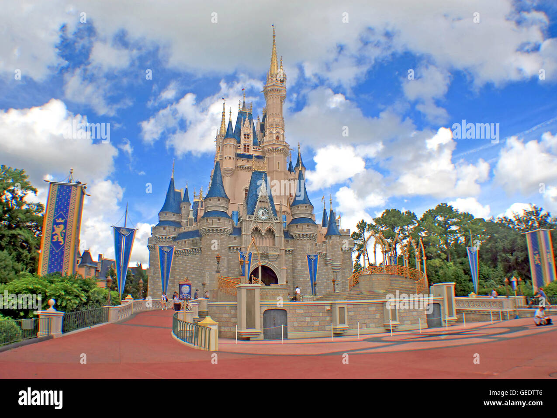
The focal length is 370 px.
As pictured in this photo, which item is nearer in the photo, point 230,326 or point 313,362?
point 313,362

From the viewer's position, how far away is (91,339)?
46.7 feet

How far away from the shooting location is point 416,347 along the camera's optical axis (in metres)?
11.0

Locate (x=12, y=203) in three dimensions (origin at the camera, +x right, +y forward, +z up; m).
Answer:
(-18.41, 25.96, 0.38)

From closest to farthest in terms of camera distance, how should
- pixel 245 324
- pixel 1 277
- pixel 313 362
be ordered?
pixel 313 362
pixel 245 324
pixel 1 277

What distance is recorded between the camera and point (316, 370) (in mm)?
7731

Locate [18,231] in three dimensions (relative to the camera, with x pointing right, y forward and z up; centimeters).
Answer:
(-1743, 2511, -148)

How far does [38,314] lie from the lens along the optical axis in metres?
14.9

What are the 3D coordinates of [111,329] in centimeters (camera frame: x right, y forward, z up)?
(-774, 1735, -558)

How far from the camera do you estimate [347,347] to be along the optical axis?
40.4 feet

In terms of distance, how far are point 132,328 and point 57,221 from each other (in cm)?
834

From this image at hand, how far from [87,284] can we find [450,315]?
20.3 metres

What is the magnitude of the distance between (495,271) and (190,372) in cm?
4034

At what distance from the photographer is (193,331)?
1215 cm

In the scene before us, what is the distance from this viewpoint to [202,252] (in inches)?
1680

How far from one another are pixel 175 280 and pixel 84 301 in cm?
2695

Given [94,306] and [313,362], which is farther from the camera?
[94,306]

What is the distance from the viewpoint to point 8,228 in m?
25.9

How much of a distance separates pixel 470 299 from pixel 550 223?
73.1 feet

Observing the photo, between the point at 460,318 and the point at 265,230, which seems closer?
the point at 460,318

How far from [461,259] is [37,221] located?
43.0 meters
